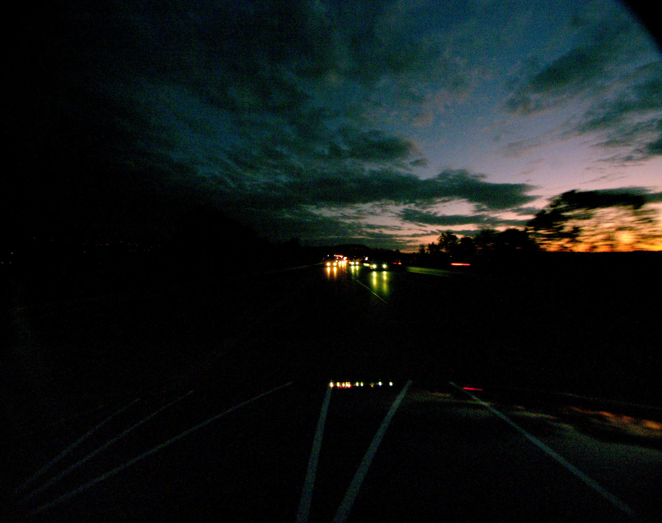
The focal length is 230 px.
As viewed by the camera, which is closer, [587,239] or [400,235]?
[587,239]

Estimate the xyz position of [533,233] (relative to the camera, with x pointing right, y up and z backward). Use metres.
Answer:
(33.47, 5.15, -38.70)

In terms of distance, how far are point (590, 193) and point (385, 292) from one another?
112 feet

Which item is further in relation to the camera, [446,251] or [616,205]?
[446,251]

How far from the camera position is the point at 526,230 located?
40.6 m

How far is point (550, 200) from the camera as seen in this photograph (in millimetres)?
32919

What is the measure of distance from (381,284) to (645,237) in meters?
29.8

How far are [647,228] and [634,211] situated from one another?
4946 millimetres

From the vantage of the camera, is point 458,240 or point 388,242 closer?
point 388,242

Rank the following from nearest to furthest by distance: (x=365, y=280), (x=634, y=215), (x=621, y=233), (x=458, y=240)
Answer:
(x=365, y=280) < (x=634, y=215) < (x=621, y=233) < (x=458, y=240)

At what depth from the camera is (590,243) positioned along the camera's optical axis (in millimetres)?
28484

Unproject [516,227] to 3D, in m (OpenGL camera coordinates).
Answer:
(33.55, 6.72, -42.27)

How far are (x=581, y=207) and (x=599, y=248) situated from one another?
5384mm

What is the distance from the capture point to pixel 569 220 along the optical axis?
1164 inches

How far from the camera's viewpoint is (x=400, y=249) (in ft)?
134

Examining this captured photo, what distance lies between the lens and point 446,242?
67339 mm

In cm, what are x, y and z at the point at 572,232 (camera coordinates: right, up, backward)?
(3250, 428, -3138)

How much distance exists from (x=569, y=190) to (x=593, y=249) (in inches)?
323

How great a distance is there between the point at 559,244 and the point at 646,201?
13.6 metres

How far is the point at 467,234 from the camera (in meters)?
56.8

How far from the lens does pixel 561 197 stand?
31.3m

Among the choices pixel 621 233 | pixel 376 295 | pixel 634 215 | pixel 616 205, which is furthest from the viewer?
pixel 621 233

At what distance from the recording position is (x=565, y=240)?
36.6 metres
